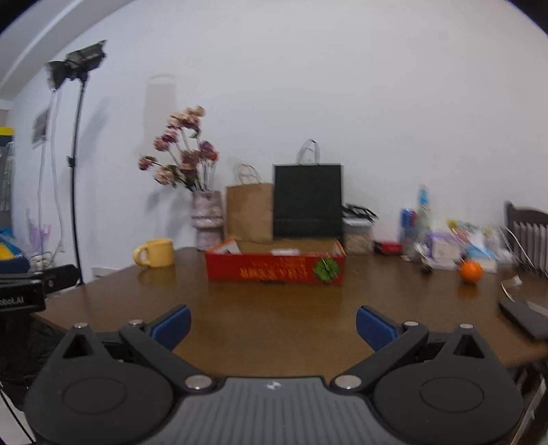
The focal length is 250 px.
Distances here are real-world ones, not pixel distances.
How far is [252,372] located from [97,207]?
4.799 feet

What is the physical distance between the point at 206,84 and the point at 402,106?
35.15 inches

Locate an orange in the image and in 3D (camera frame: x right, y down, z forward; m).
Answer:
[471, 271], at (0.494, 0.063, 0.499)

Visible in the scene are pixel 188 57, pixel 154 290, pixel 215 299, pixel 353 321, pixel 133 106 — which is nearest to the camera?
pixel 353 321

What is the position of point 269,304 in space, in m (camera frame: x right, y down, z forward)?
(-0.011, 0.109, 0.473)

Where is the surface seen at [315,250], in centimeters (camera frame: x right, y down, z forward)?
(12.8, 1.2, 79.1)

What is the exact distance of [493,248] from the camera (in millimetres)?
672

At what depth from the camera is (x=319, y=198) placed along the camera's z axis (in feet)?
2.927

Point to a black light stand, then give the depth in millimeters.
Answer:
[72,162], 821 millimeters

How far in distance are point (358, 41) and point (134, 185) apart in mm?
1311

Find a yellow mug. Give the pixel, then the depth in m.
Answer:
(154, 252), 0.736 m

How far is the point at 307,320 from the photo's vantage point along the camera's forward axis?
0.405 metres

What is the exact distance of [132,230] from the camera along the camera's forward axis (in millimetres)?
1209

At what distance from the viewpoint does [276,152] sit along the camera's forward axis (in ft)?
3.280

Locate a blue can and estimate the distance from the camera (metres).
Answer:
[408, 221], 0.890 metres

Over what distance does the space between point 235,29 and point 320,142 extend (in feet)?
2.528

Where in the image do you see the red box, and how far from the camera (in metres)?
[274,270], 0.586 metres

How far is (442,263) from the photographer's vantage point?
26.16 inches

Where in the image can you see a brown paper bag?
[249, 212]

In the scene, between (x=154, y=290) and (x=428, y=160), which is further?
(x=428, y=160)

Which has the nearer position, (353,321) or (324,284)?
(353,321)

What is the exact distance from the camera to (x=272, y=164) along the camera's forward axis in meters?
1.012

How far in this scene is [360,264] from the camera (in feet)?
2.478
